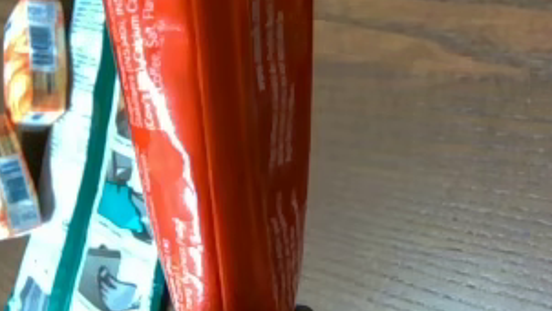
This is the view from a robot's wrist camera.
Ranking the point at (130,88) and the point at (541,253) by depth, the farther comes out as the point at (541,253).
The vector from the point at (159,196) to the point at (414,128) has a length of 179 mm.
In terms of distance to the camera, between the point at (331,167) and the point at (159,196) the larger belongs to the point at (331,167).
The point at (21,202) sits 350 mm from the camera.
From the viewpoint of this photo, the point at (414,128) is 234 mm away.
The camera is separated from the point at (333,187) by 255 mm.
